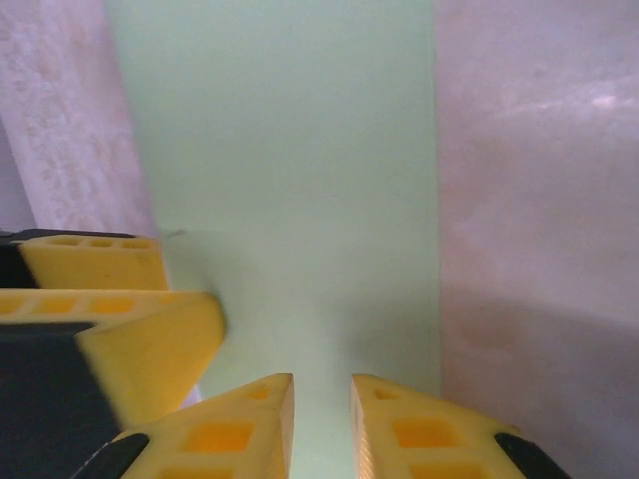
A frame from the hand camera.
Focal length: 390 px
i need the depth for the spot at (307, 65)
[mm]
84 mm or so.
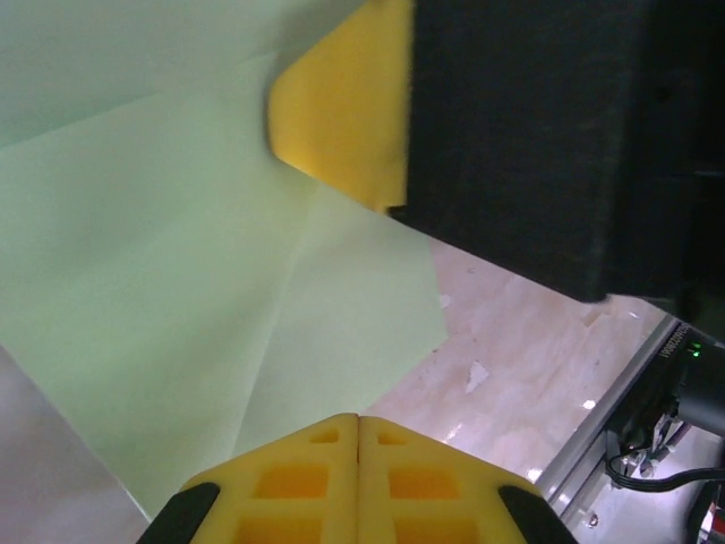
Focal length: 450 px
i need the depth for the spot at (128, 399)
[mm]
90 mm or so.
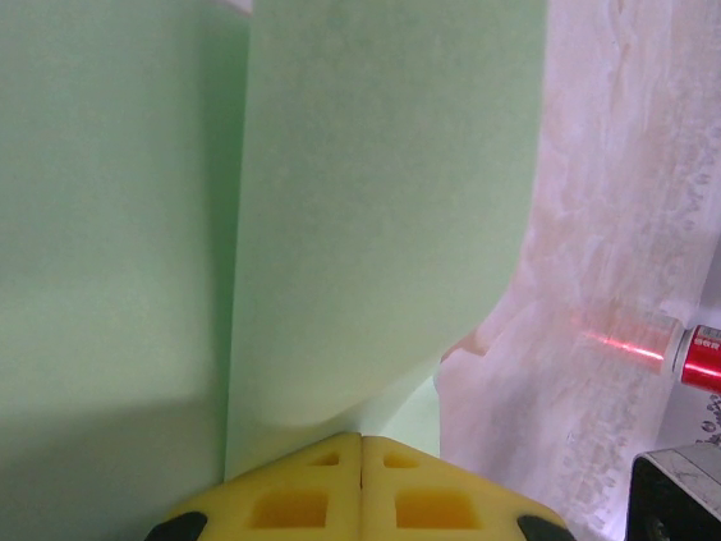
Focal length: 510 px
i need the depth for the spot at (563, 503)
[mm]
263 mm or so.
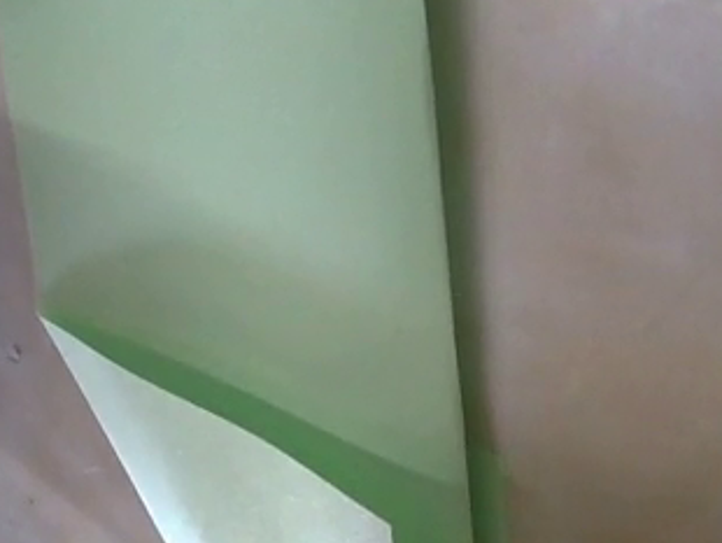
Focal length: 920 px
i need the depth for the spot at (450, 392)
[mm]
101 mm or so.
